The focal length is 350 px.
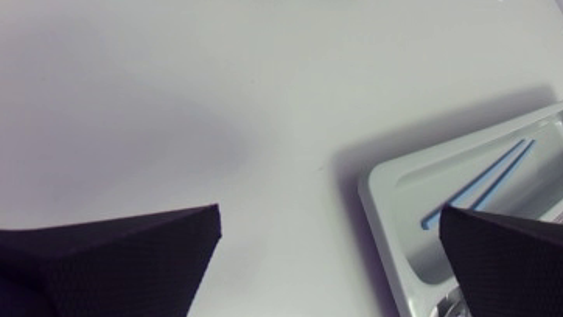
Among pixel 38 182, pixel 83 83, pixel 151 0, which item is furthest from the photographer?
pixel 151 0

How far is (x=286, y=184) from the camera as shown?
0.212 metres

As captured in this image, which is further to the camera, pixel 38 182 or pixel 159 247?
pixel 38 182

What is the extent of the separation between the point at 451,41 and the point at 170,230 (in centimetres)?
32.3

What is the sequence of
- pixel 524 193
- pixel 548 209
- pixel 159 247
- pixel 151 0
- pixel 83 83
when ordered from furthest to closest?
pixel 524 193
pixel 548 209
pixel 151 0
pixel 83 83
pixel 159 247

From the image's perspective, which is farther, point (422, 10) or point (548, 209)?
point (422, 10)

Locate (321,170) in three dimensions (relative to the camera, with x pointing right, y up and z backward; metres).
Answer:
(0.025, -0.007, -0.222)

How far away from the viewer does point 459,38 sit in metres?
0.308

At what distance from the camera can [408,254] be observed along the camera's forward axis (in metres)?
0.226

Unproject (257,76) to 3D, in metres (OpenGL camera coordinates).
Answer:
(-0.016, 0.052, -0.222)

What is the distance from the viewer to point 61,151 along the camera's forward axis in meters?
0.171

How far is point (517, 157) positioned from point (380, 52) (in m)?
0.178

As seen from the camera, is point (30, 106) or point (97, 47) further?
point (97, 47)

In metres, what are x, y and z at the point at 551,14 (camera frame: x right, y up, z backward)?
(0.458, 0.242, -0.439)

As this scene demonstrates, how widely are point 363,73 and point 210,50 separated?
0.113 m

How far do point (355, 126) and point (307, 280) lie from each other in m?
0.108

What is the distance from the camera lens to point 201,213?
9.2 cm

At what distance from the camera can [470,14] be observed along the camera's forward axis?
12.97 inches

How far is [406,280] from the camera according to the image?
0.608 feet

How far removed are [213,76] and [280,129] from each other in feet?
0.174

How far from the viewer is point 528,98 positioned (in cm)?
33.2

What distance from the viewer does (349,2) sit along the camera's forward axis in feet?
0.875
